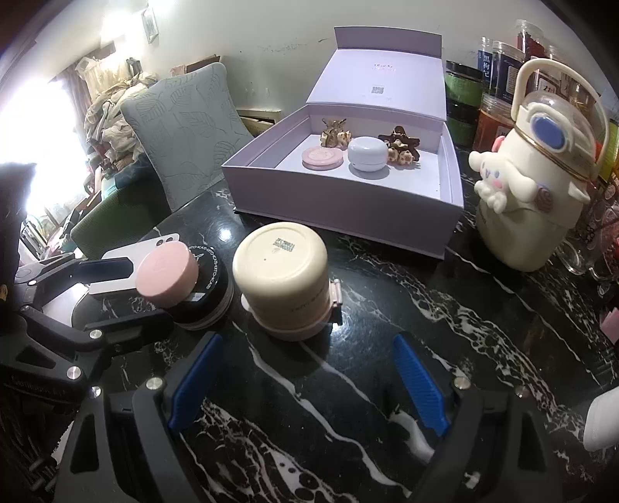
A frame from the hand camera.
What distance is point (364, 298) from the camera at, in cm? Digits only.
17.7

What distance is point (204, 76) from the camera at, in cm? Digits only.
62.4

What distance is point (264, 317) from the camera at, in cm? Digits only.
13.5

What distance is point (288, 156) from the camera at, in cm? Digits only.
31.6

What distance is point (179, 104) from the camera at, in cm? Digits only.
60.4

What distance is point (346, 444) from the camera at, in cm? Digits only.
11.6

